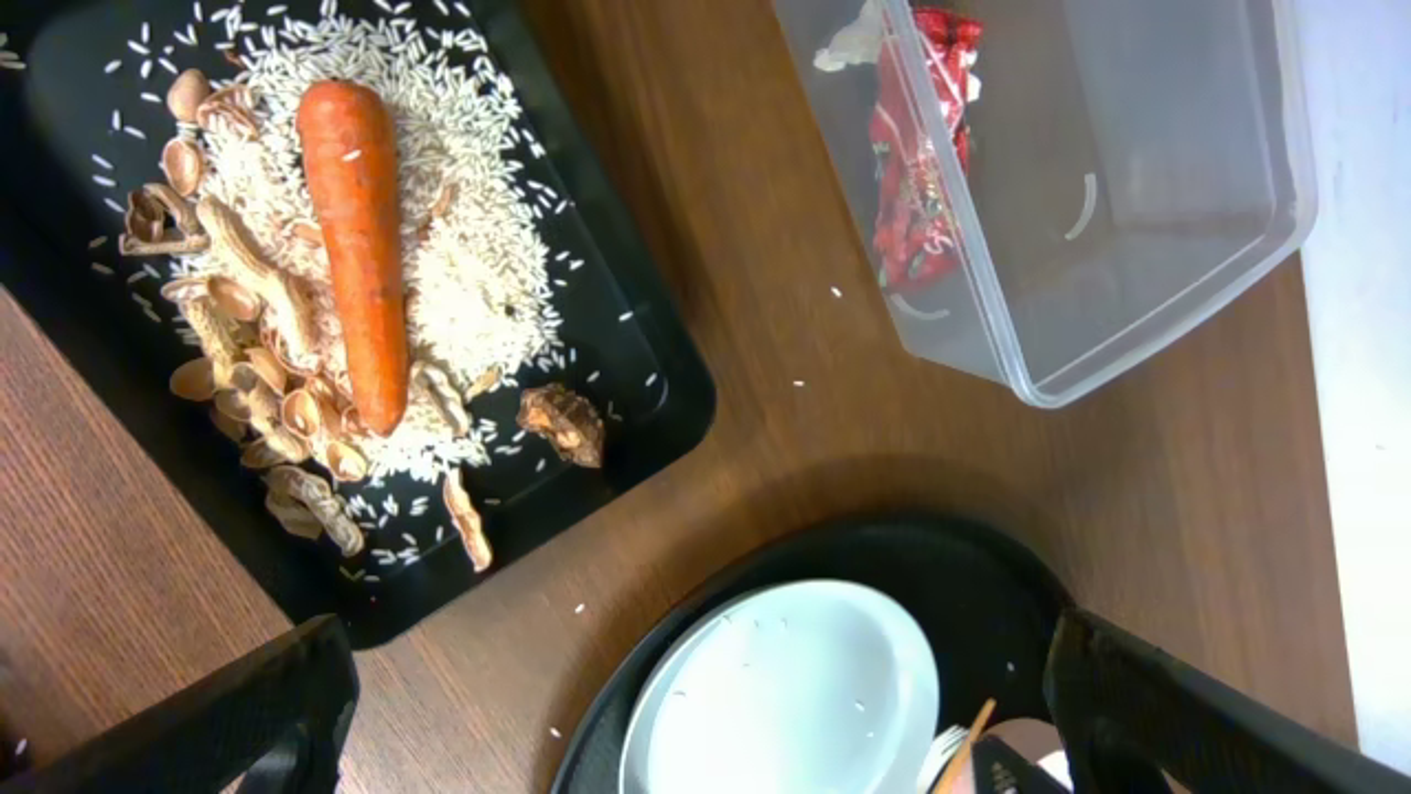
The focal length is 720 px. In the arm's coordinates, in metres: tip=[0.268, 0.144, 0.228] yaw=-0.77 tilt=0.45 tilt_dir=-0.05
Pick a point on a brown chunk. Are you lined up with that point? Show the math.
Brown chunk: at (561, 417)
Spot straight below the gripper: (520, 390)
Error right in the image ≈ 0.015 m
Error up in the image ≈ -0.010 m
Image right, in the arm's axes = (cos(yaw), sin(yaw)) = (cos(-0.77), sin(-0.77)) = (0.718, -0.696)
Image up, in the arm's axes = (-sin(yaw), cos(yaw)) = (0.696, 0.718)
Move = error right × image right + error up × image up = 0.015 × (0.718, -0.696) + (-0.010) × (0.696, 0.718) = (0.004, -0.018) m
Goal = tip + move = (0.268, 0.144) + (0.004, -0.018) = (0.272, 0.126) m
Distance to move = √(0.004² + (-0.018)²) = 0.018 m
Lined up (within 0.02 m)? 0.018 < 0.02, so yes
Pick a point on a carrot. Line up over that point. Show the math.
Carrot: at (345, 120)
Spot straight below the gripper: (520, 390)
Error right in the image ≈ -0.061 m
Error up in the image ≈ 0.103 m
Image right, in the arm's axes = (cos(yaw), sin(yaw)) = (cos(-0.77), sin(-0.77)) = (0.718, -0.696)
Image up, in the arm's axes = (-sin(yaw), cos(yaw)) = (0.696, 0.718)
Move = error right × image right + error up × image up = -0.061 × (0.718, -0.696) + 0.103 × (0.696, 0.718) = (0.028, 0.116) m
Goal = tip + move = (0.268, 0.144) + (0.028, 0.116) = (0.296, 0.260) m
Distance to move = √(0.028² + 0.116²) = 0.119 m
Lined up to begin with (within 0.02 m)? 0.119 ≥ 0.02, so no
